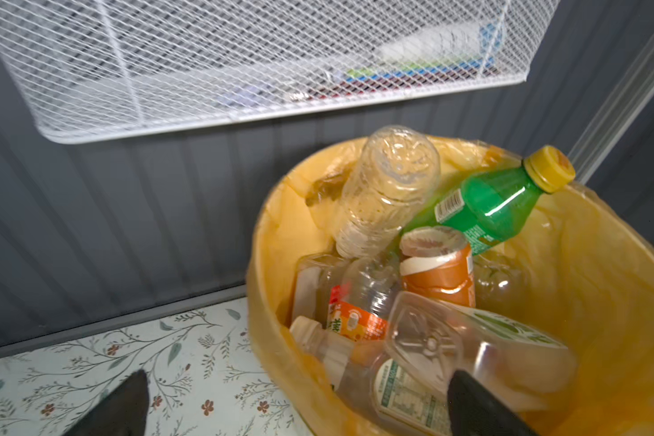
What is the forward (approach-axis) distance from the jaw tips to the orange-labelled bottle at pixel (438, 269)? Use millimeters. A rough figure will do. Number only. 135
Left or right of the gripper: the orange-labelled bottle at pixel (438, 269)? right
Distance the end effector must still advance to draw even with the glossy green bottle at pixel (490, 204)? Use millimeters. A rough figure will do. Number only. 165
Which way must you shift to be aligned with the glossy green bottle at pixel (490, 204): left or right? right
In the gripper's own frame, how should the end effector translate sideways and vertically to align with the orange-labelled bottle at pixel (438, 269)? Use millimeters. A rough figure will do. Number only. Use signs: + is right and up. 116, -56
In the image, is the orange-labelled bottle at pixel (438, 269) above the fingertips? yes
